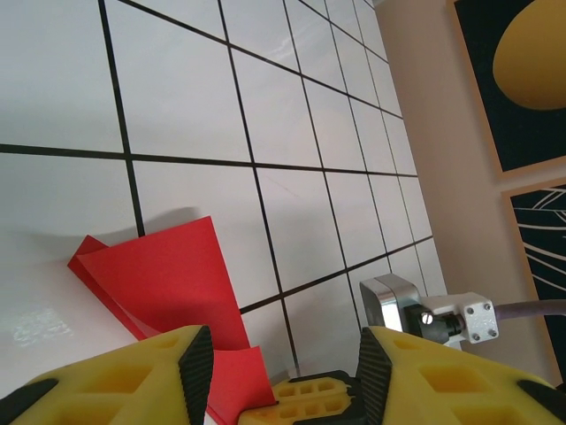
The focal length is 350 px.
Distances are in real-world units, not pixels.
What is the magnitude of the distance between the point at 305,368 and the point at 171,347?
0.205 m

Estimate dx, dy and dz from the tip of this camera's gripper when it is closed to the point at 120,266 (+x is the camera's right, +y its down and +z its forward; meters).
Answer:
(-0.078, -0.010, 0.072)

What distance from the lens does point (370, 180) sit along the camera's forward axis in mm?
426

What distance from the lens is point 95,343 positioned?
15.6 cm

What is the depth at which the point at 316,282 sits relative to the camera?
0.963 ft

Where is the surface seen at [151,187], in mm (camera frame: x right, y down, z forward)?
(-73, -15, 196)

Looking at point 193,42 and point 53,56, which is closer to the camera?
point 53,56

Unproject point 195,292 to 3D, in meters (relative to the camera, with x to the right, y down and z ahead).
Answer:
(-0.048, 0.043, 0.194)

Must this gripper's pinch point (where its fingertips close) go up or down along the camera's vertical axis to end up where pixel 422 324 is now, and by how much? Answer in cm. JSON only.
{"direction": "down", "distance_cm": 2.1}

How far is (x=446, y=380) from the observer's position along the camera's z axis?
0.071m

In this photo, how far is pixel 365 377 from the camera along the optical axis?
89 mm

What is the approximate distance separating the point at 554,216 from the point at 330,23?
1.437 ft

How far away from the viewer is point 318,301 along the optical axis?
29.1 cm

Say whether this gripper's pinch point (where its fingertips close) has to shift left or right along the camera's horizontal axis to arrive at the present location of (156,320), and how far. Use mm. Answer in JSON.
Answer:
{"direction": "left", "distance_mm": 64}

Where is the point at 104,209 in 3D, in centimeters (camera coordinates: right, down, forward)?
(-8.8, -0.3, 17.3)

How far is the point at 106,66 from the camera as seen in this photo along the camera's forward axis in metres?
0.191

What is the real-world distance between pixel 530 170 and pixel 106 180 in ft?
1.980

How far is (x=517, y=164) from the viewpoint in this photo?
0.551m

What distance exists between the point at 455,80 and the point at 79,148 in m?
0.620

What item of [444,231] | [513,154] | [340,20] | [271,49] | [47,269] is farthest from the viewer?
[444,231]

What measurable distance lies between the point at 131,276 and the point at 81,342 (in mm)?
34

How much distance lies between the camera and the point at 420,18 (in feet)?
2.076

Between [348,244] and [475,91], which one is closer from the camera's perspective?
[348,244]

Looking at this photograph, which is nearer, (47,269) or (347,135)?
(47,269)

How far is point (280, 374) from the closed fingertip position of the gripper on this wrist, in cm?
16.4

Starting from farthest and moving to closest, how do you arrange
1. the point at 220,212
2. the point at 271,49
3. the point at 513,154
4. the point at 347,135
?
the point at 513,154
the point at 347,135
the point at 271,49
the point at 220,212

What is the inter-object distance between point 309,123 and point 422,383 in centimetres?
30.6
